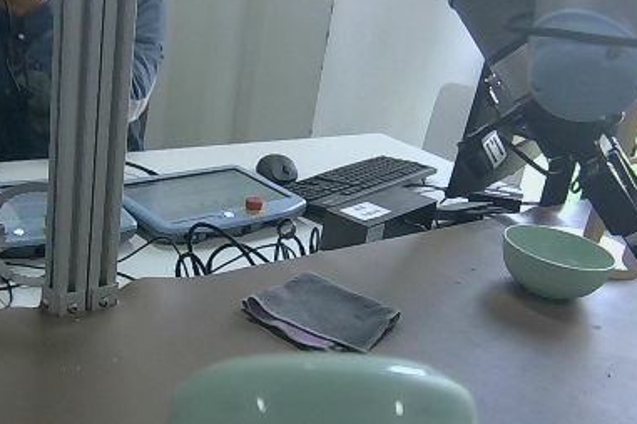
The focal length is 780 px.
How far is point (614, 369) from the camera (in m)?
0.796
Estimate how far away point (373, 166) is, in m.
1.626
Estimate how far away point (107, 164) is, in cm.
69.4
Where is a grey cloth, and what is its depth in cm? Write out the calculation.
Position in the image: (311, 311)
Opposite edges: (263, 290), (376, 340)
Size in the image = √((376 − 263)² + (340 − 290)²) = 124 px
Physical size ≈ 12.9 cm
Depth = focal length × physical size ÷ size in the image = 780 × 12.9 ÷ 124 = 81.1 cm
